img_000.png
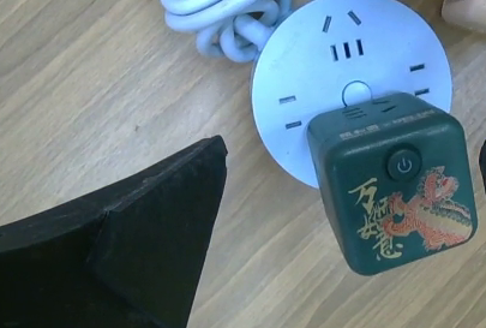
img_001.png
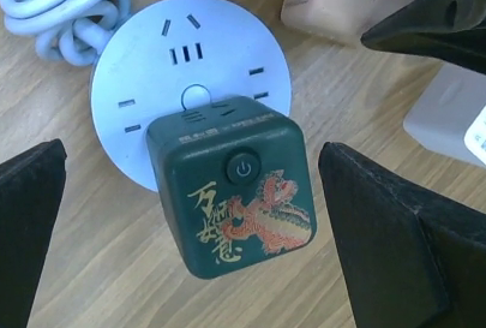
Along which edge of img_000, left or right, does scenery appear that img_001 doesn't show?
Left.
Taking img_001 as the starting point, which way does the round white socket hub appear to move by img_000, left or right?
Right.
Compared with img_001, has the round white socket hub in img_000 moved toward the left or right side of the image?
Right.
